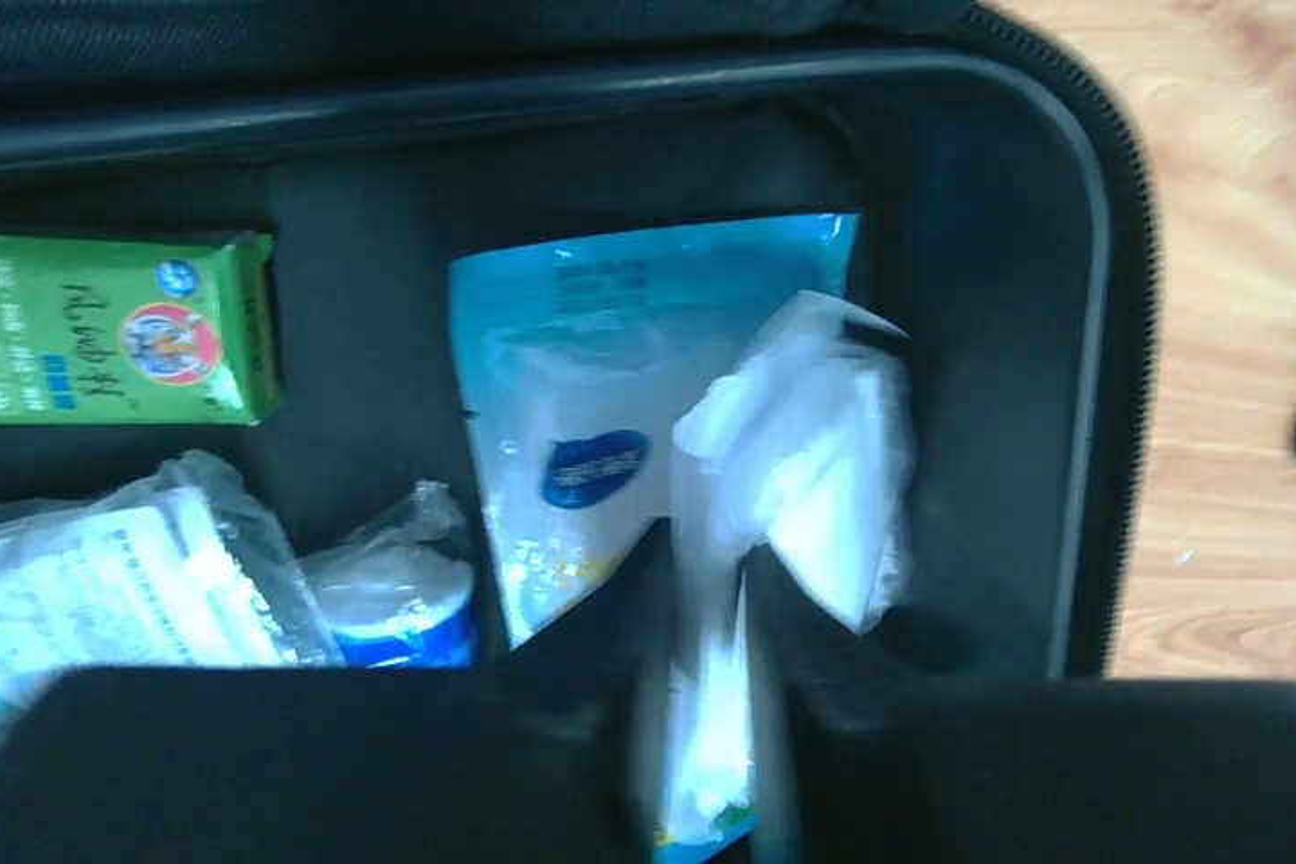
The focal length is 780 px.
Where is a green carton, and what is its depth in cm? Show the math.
Location: (94, 328)
Opposite edges: (108, 240), (108, 423)
Apparent size = 423 - 240 = 183 px
Real size ≈ 3.3 cm
Depth = focal length × real size / apparent size = 780 × 3.3 / 183 = 14.1 cm
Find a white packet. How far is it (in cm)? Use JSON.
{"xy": [807, 459], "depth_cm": 15.2}
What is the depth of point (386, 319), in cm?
16.2
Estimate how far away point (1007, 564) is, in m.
0.16
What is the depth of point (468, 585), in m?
0.17
